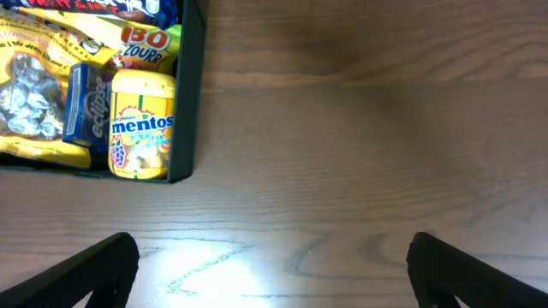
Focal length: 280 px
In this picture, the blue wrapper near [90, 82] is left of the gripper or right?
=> Hmm, left.
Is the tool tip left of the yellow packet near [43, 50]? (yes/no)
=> No.
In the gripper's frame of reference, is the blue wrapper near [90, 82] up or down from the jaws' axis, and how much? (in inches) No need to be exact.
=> About 1 in up.
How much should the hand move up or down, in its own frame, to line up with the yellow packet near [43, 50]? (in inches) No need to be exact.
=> Looks like 2 in up.
